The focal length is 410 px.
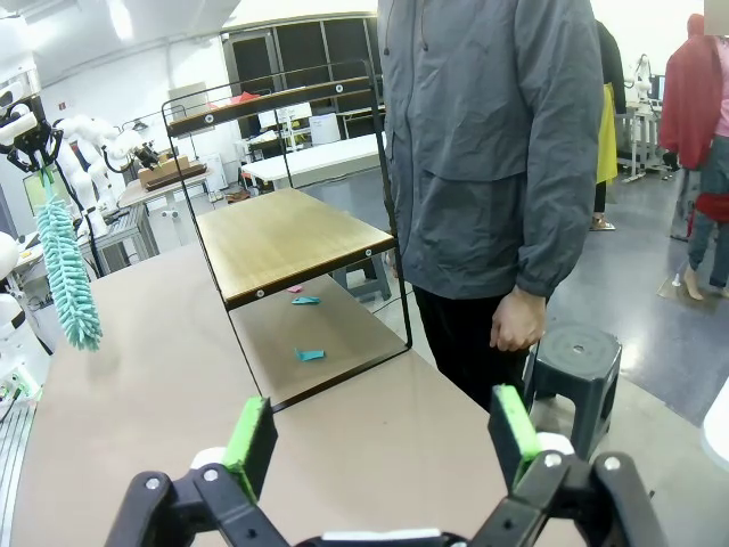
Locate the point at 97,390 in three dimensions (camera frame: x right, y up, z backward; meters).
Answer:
(-0.436, -0.173, -0.554)

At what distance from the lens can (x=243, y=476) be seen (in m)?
0.104

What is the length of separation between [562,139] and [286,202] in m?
0.447

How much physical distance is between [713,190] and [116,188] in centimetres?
355.5

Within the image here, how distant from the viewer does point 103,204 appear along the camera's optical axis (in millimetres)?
2426

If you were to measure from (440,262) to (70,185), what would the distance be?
2.224 m

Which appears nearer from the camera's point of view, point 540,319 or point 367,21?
point 540,319

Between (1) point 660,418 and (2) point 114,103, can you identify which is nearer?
(1) point 660,418

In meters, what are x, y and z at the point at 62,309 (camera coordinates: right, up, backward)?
(-0.480, -0.041, -0.526)

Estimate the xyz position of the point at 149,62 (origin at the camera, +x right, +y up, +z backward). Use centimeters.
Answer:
(-306.4, 316.2, -468.2)

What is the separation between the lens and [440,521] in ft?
1.031

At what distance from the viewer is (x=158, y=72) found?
4826 mm

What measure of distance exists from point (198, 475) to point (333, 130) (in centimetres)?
582.8

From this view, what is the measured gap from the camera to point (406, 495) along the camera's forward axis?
34.5 centimetres

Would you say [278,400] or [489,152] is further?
[489,152]

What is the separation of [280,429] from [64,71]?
236.55 inches

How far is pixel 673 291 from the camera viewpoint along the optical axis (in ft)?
5.444

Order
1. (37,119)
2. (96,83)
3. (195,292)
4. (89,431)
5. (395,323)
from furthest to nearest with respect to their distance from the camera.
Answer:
(96,83), (395,323), (195,292), (37,119), (89,431)

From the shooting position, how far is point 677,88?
1.300 metres

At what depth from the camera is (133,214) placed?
227.9cm

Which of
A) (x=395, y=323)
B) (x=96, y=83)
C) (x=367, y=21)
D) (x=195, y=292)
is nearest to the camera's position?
(x=195, y=292)

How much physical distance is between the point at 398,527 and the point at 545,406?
1.171m

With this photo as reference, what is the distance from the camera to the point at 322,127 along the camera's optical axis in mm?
5393
